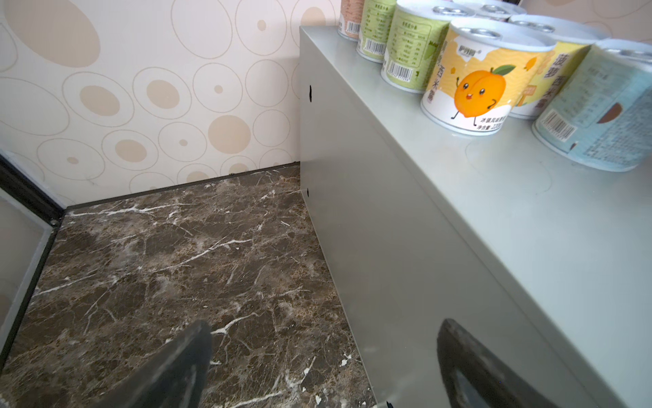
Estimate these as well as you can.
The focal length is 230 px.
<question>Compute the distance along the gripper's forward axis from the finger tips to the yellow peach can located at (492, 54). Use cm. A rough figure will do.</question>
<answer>12 centimetres.</answer>
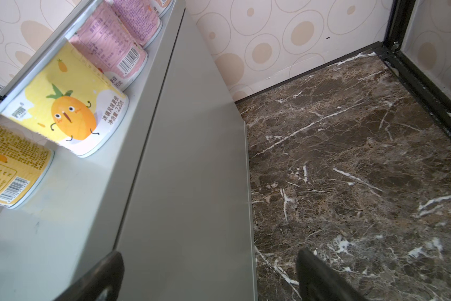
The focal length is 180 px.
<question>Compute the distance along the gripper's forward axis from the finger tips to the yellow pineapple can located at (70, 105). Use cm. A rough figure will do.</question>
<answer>8 centimetres.</answer>
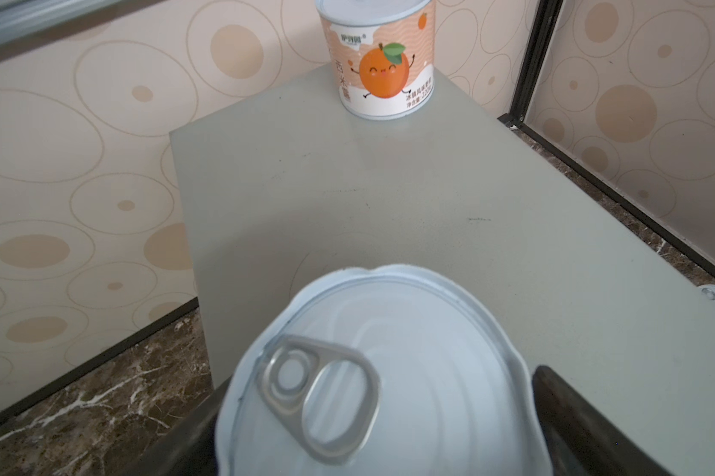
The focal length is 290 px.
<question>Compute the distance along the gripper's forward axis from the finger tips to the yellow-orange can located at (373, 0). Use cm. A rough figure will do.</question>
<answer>15 centimetres.</answer>
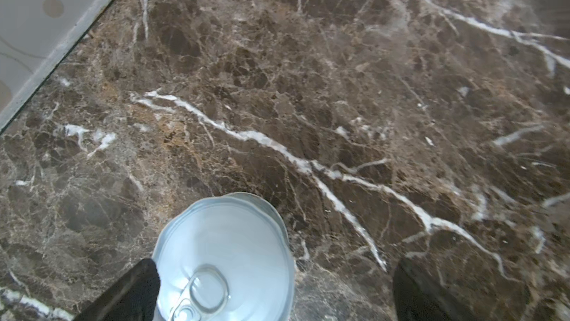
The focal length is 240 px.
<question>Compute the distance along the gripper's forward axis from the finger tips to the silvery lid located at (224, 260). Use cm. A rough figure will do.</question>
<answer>2 centimetres.</answer>
